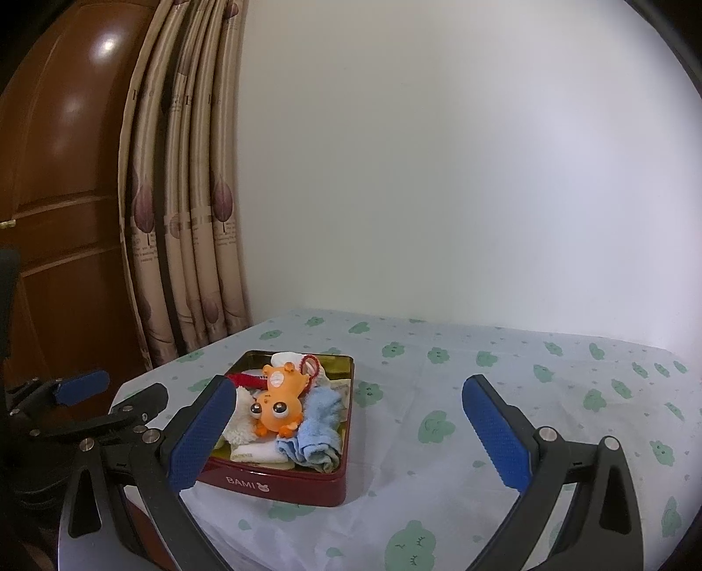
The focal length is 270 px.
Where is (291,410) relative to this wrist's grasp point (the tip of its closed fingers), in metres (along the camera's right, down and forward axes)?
(-0.059, 0.075, 0.123)

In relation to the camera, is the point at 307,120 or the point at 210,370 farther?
the point at 307,120

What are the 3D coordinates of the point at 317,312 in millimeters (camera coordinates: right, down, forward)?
(-87, 34, 734)

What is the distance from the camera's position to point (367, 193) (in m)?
0.628

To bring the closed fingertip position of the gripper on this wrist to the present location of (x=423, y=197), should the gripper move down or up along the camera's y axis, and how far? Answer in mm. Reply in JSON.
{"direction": "up", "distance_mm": 269}

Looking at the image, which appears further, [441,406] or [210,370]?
[210,370]

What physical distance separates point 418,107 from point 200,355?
28.60 inches

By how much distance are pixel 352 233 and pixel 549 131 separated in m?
0.558

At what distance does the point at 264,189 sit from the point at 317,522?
2.725 ft

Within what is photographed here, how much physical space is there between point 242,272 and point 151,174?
18.61 inches

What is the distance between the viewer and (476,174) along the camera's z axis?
499 mm

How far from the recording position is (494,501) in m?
0.173

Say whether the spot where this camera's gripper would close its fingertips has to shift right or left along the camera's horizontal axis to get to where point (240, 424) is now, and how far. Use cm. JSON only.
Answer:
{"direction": "left", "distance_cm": 11.8}

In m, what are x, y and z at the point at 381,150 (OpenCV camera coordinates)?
(0.076, -0.358, 0.578)

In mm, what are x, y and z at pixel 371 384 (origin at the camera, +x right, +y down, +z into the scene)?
(33, 132, 402)

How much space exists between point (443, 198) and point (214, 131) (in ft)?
2.511

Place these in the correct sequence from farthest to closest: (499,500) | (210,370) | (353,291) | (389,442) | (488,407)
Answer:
(353,291), (210,370), (389,442), (499,500), (488,407)

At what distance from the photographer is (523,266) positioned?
1.669 ft

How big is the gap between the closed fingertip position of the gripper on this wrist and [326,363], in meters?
0.276

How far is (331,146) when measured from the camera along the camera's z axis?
628mm

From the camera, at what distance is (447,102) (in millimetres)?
468

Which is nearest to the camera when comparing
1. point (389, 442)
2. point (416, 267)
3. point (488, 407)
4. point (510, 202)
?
point (488, 407)

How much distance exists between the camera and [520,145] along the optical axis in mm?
429

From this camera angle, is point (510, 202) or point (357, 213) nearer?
point (510, 202)

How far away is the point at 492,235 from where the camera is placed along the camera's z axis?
52.4cm

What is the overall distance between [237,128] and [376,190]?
1.900 ft

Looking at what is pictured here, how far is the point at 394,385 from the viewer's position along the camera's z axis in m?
0.396
